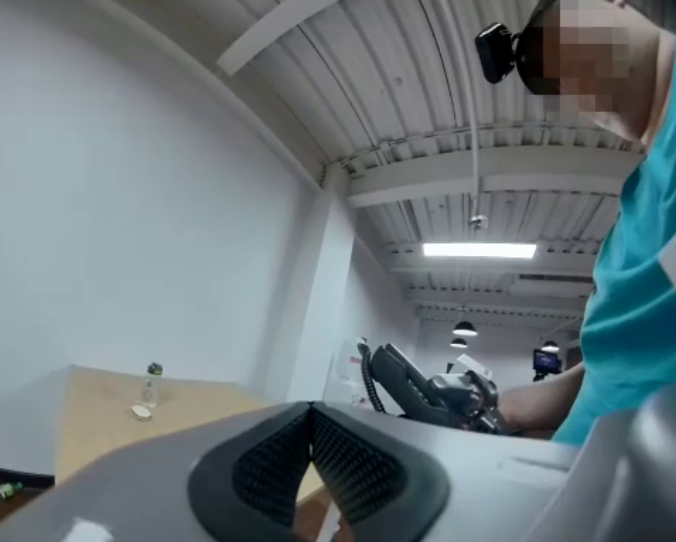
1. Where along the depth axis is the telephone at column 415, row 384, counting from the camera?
It's 0.27 m away.
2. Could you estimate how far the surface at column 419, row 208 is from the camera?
The camera is 2.42 m from the surface at column 419, row 208.
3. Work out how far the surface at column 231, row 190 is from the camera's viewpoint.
Approximately 1.20 m.
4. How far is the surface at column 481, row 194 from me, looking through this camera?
That's 1.98 m.
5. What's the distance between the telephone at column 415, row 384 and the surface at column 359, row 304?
Estimated: 2.53 m.
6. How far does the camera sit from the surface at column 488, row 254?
1.88 m, roughly.
